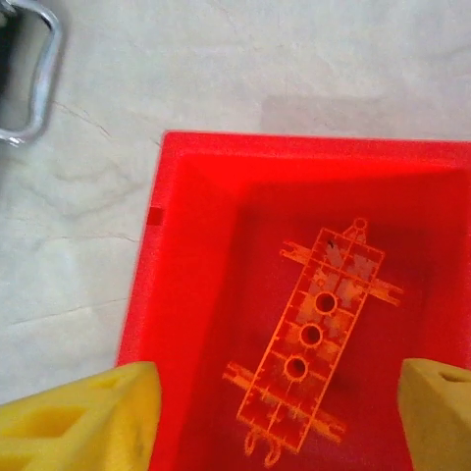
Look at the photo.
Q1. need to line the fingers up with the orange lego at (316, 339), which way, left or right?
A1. right

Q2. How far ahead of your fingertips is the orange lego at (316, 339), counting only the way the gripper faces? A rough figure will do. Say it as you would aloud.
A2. sixty-nine millimetres

